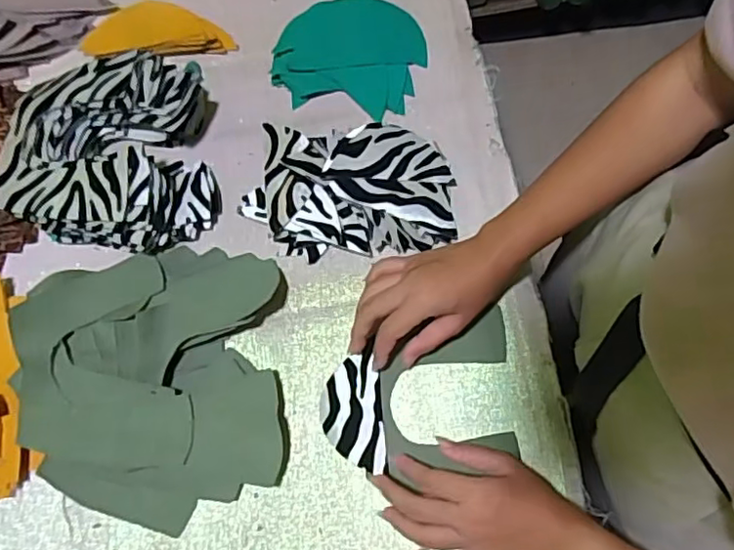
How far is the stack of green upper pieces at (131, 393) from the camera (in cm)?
49.7
